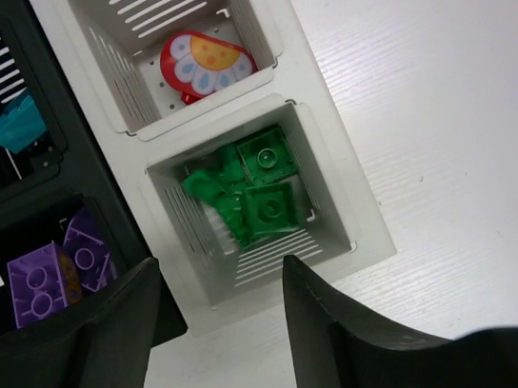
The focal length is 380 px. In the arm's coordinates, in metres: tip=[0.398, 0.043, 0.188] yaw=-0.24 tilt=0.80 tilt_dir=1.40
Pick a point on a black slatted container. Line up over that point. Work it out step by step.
Black slatted container: at (0, 203)
Going straight down, the gripper lands at: (239, 229)
Error right in the image ~ -0.111 m
Error up in the image ~ 0.024 m
Image right, in the arm's axes = (cos(yaw), sin(yaw)) = (cos(-0.24), sin(-0.24)) = (0.971, -0.238)
Image up, in the arm's axes = (-sin(yaw), cos(yaw)) = (0.238, 0.971)
Move = error right * image right + error up * image up = -0.111 * (0.971, -0.238) + 0.024 * (0.238, 0.971) = (-0.102, 0.050) m
Goal = tip + move = (0.398, 0.043) + (-0.102, 0.050) = (0.296, 0.093) m
Length of the move = sqrt((-0.102)**2 + 0.050**2) = 0.114 m
Already lined up (within 0.02 m)? 0.114 >= 0.02, so no
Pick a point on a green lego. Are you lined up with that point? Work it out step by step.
Green lego: at (268, 205)
Going straight down, the gripper lands at: (239, 229)
Error right in the image ~ 0.021 m
Error up in the image ~ 0.018 m
Image right, in the arm's axes = (cos(yaw), sin(yaw)) = (cos(-0.24), sin(-0.24)) = (0.971, -0.238)
Image up, in the arm's axes = (-sin(yaw), cos(yaw)) = (0.238, 0.971)
Move = error right * image right + error up * image up = 0.021 * (0.971, -0.238) + 0.018 * (0.238, 0.971) = (0.025, 0.012) m
Goal = tip + move = (0.398, 0.043) + (0.025, 0.012) = (0.423, 0.055) m
Length of the move = sqrt(0.025**2 + 0.012**2) = 0.028 m
Lined up (within 0.02 m)? 0.028 >= 0.02, so no
